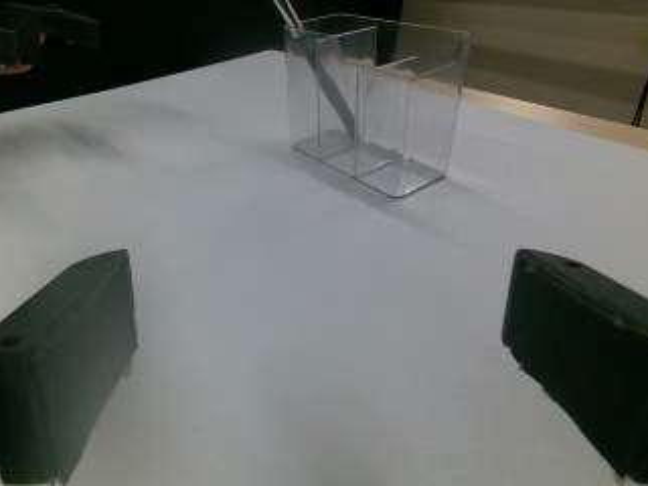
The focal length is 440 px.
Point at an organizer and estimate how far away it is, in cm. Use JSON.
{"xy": [375, 69], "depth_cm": 27.2}
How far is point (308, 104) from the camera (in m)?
0.341
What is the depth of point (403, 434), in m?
0.169
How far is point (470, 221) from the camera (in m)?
0.280
